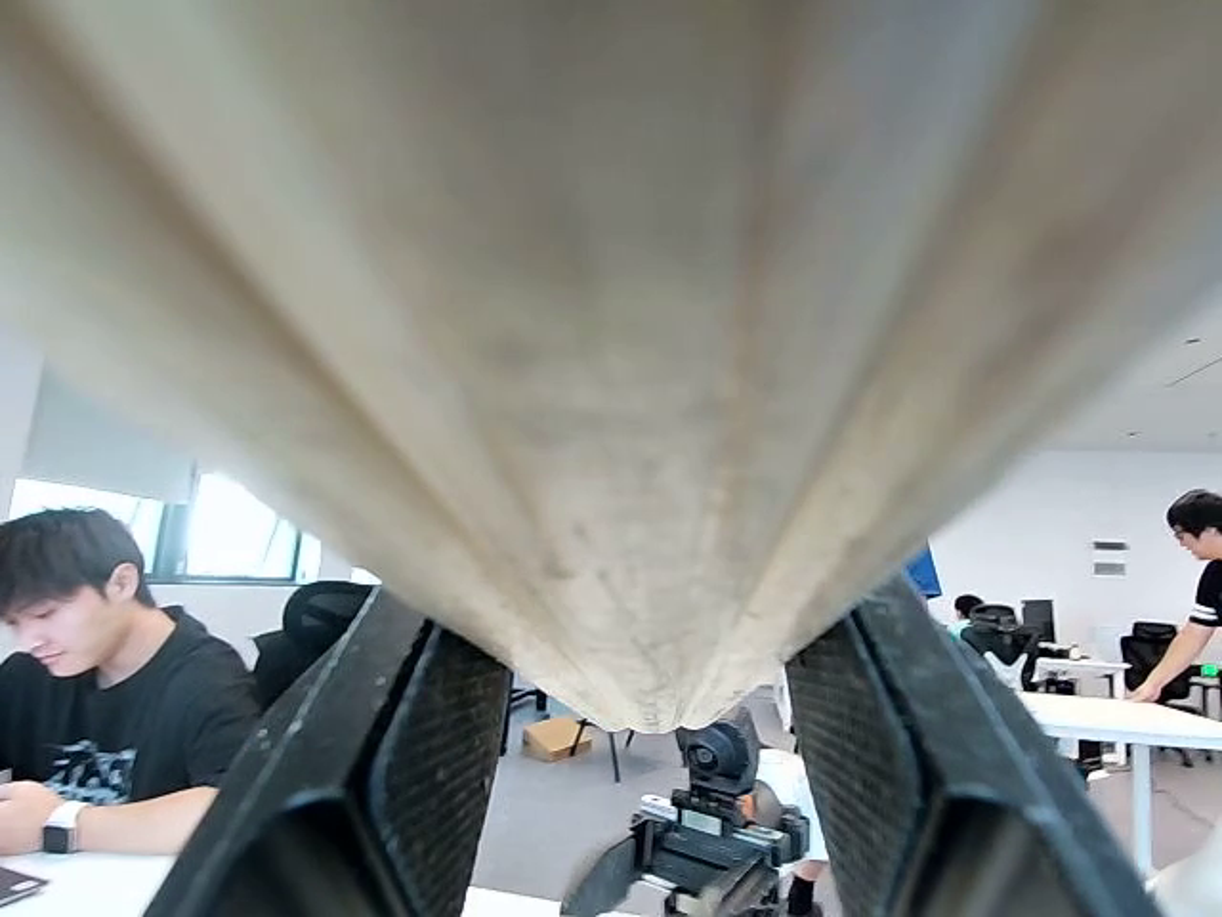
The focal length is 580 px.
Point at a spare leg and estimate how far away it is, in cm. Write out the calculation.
Location: (613, 344)
Edge pixels: (54, 364), (1127, 364)
Size in the image = 1127 - 54 = 1073 px
Real size ≈ 7.7 cm
Distance from the camera = focal length × real size / size in the image = 580 × 7.7 / 1073 = 4.2 cm
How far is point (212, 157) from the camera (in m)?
0.033
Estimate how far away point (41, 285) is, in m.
0.035
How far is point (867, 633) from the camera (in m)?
0.063
